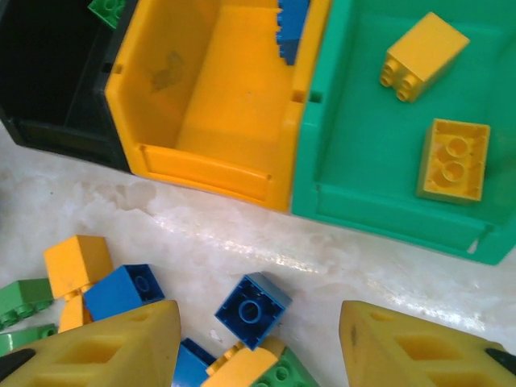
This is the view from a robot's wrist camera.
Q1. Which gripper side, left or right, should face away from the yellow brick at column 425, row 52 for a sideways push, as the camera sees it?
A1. Left

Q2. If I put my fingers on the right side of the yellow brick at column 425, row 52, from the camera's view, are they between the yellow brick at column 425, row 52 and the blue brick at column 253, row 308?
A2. No

